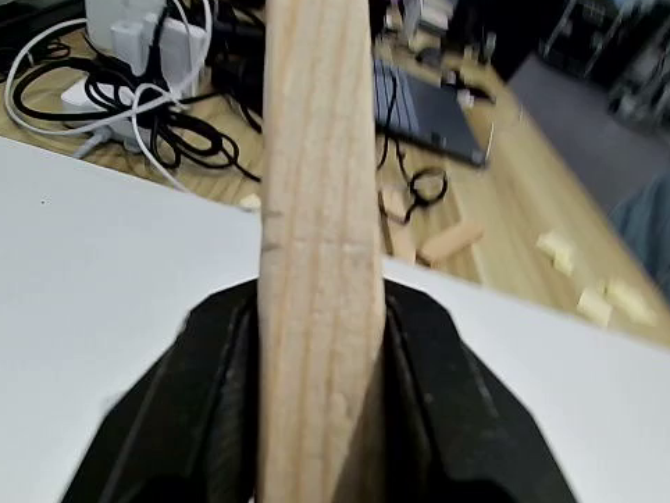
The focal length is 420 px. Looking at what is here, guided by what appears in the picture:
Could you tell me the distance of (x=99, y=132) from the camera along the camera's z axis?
39.1cm

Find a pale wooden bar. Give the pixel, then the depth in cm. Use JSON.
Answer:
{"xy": [316, 113], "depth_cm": 9.0}

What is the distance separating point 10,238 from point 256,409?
0.963 ft

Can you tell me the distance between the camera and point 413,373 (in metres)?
0.063

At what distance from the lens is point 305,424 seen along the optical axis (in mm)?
65

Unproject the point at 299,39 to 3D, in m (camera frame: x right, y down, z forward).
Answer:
(-0.008, -0.047, 0.096)

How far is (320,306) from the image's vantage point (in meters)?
0.072

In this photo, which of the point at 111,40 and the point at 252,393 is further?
the point at 111,40

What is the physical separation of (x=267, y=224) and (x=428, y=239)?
0.427 m

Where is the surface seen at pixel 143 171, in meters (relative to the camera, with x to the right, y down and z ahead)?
(-0.180, -0.075, 0.393)

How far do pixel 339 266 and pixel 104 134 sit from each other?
402 millimetres

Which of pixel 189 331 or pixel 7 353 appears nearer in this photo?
pixel 189 331

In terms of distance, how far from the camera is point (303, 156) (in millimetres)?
86

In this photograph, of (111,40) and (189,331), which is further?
(111,40)

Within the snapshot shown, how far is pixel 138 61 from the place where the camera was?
439 millimetres

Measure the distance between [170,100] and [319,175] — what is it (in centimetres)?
39.1

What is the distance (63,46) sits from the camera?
1.623 ft

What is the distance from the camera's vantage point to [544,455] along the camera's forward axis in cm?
5.5
